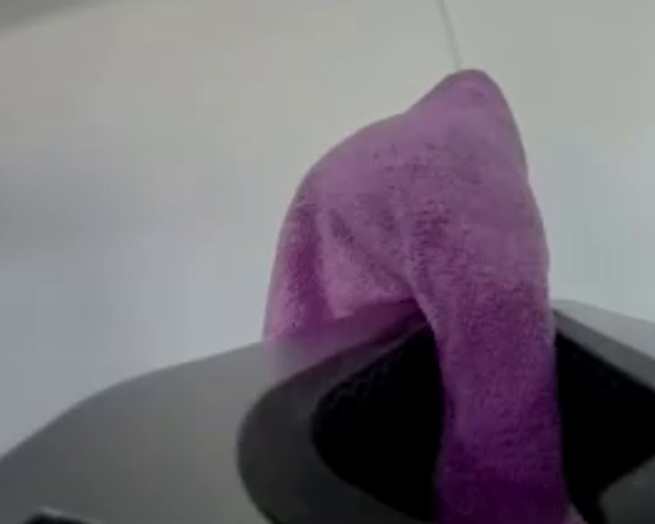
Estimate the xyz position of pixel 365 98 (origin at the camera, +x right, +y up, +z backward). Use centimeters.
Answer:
(8.1, 41.4, -91.8)

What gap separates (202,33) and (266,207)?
551 millimetres

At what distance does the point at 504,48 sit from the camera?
2.823 ft

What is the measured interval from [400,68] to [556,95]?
46.4 cm

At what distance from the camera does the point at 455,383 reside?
9.3 centimetres

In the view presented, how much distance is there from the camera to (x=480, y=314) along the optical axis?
88 mm

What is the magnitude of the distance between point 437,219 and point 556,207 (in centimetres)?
92.8

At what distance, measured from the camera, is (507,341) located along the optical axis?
0.09 metres

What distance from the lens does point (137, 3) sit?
1.03 meters

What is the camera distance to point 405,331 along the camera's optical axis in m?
0.10

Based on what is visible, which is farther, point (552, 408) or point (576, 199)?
point (576, 199)

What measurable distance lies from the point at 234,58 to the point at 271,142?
280 mm

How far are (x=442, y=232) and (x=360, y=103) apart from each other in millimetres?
918

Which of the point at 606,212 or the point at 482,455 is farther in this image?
the point at 606,212

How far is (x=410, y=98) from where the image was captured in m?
0.90

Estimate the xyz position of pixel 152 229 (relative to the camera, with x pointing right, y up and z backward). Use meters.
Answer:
(-0.434, 0.060, -0.988)

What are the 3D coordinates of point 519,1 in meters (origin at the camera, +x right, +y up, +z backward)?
(0.553, 0.786, -0.851)

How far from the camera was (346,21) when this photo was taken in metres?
0.93

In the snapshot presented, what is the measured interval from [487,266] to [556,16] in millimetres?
1232

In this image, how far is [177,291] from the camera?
974 mm

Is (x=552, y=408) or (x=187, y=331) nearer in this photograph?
(x=552, y=408)
